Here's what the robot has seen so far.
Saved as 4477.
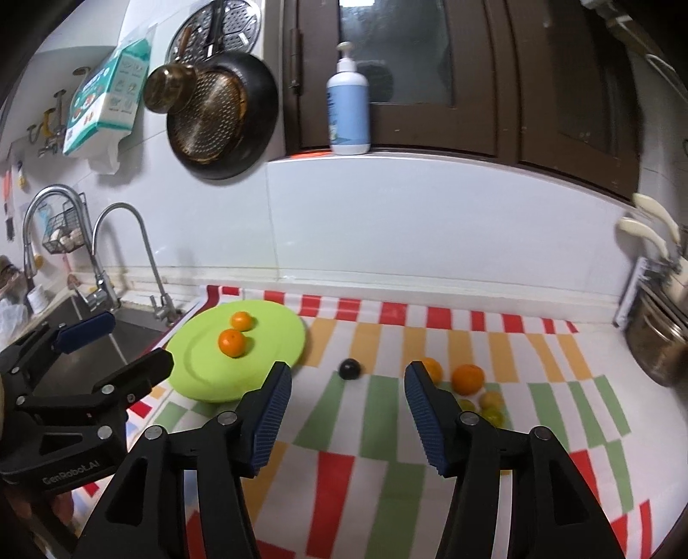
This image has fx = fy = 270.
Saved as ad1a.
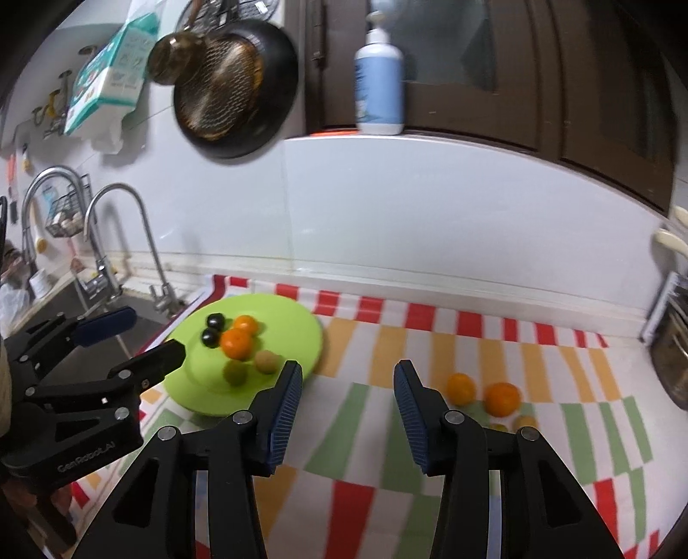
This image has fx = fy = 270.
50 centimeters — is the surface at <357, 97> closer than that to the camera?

yes

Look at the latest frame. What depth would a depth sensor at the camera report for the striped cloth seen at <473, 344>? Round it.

Seen from the camera, the striped cloth seen at <473, 344> lies at a depth of 33 centimeters.

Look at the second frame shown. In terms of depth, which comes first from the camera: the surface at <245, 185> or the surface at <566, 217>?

Of the surface at <245, 185> and the surface at <566, 217>, the lower depth value goes to the surface at <566, 217>.

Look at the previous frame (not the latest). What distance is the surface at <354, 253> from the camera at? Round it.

The surface at <354, 253> is at a depth of 42 centimeters.

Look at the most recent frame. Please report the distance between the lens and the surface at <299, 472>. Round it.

The camera sees the surface at <299, 472> at a depth of 19 centimeters.

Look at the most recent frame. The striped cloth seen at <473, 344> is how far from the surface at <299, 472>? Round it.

Measured in 3D, the distance from the surface at <299, 472> to the striped cloth seen at <473, 344> is 27 centimeters.

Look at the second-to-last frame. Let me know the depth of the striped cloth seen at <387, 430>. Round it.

Seen from the camera, the striped cloth seen at <387, 430> lies at a depth of 25 centimeters.

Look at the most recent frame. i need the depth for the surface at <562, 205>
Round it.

From where the picture was taken, the surface at <562, 205> is about 26 centimeters away.

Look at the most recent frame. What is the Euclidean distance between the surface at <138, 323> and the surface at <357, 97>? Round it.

The actual distance between the surface at <138, 323> and the surface at <357, 97> is close to 53 centimeters.

